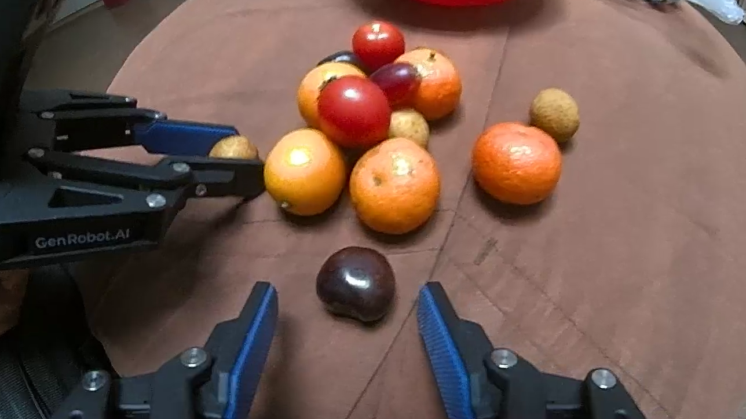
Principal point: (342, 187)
What translation vector, in mm, points from the camera to the mandarin? Axes: x right, y down, z forward.
Answer: (69, -16, 131)
Relative to the camera, what is the 3D location of the loose longan? Give three values in mm along the axes x right, y down, z forward.
Answer: (98, -41, 144)
Assuming the axes x right, y down, z forward, what is the location of the dark plum in mm relative to the camera?
Answer: (4, 29, 125)
